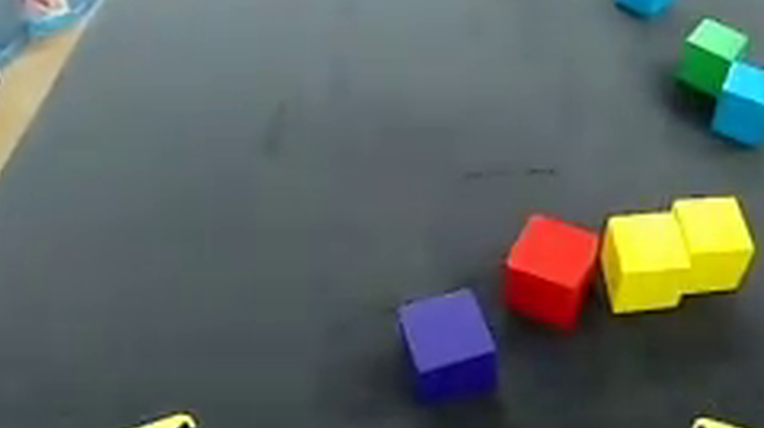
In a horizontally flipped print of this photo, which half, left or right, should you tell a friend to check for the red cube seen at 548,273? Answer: left
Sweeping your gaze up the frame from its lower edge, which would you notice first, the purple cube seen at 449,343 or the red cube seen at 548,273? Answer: the purple cube
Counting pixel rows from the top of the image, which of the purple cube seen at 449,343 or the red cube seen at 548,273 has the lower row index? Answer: the red cube
